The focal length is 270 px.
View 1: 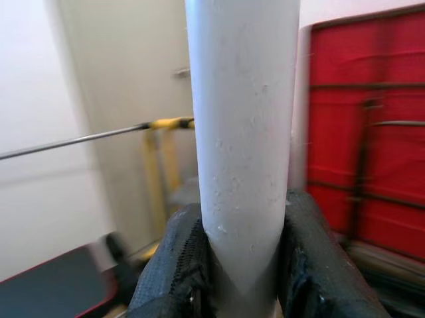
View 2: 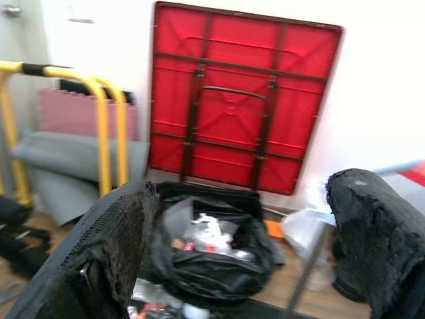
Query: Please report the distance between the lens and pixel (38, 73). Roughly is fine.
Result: roughly 100 centimeters
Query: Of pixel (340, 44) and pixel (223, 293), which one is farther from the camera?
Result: pixel (340, 44)
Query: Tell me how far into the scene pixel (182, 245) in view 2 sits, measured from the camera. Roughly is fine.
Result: roughly 106 centimeters
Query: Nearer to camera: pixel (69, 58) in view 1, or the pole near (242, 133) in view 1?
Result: the pole near (242, 133) in view 1
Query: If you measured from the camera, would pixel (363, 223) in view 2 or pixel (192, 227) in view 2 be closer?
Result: pixel (363, 223) in view 2
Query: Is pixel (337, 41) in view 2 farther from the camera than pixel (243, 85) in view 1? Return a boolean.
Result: true
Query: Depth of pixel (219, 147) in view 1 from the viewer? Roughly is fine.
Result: roughly 6 centimeters
